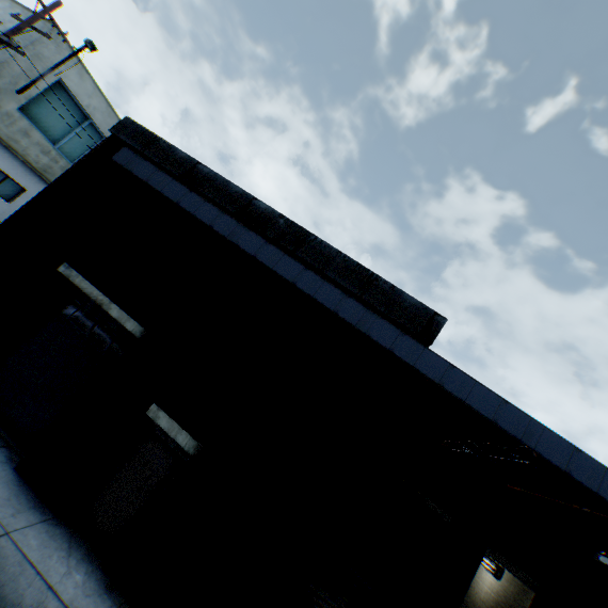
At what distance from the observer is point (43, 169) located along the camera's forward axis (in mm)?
17546

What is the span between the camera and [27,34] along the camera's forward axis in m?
14.5

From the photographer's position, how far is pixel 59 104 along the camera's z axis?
54.4 feet

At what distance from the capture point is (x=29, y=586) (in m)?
4.92

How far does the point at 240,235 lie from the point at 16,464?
19.8 feet

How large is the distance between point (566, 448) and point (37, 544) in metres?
8.06

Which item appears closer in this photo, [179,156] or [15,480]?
[15,480]

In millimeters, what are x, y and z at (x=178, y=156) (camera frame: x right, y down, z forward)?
(-3218, -3833, 8834)

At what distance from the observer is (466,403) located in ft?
16.8

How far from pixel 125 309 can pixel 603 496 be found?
8835 millimetres

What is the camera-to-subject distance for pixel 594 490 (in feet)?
15.2

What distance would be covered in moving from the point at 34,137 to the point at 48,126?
88cm

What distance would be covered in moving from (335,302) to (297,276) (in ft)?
2.70

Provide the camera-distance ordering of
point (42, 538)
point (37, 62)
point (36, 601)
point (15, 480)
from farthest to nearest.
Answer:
point (37, 62) → point (15, 480) → point (42, 538) → point (36, 601)

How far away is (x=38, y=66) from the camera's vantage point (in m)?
15.0

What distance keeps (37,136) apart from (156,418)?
17201 millimetres

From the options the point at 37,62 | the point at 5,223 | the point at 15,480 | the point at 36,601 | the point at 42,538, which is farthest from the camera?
the point at 37,62

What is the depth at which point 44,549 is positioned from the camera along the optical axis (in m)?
5.57

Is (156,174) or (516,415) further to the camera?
(156,174)

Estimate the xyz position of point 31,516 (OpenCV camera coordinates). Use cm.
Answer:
(-447, 349, 595)

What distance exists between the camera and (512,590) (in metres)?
12.0

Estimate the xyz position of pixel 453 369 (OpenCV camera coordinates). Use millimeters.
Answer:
(2356, 1018, 5284)

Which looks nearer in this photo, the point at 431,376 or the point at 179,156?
the point at 431,376
